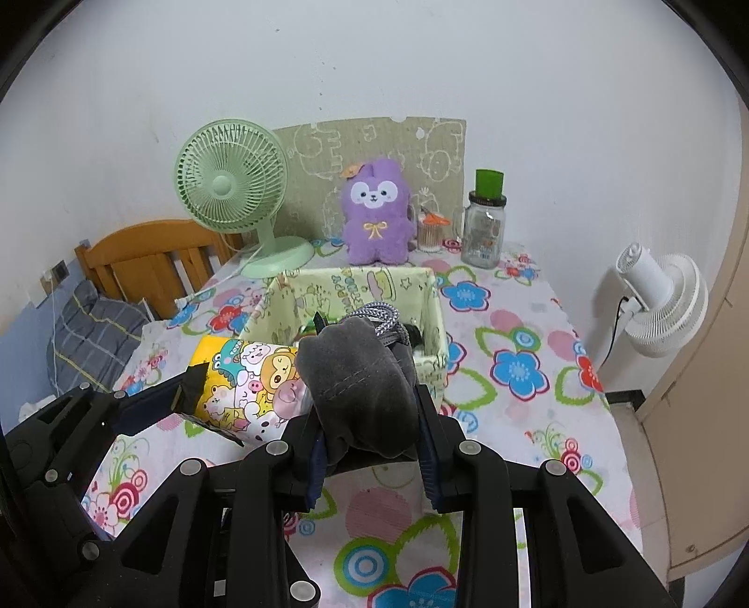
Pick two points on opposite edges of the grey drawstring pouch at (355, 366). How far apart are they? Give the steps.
True size ≈ 4.9 cm
Edges: (344, 317), (375, 452)
Apparent size = sqrt((375 - 344)^2 + (452 - 317)^2) = 139 px
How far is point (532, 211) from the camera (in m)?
0.56
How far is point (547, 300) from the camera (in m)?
0.44
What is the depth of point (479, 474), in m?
0.06
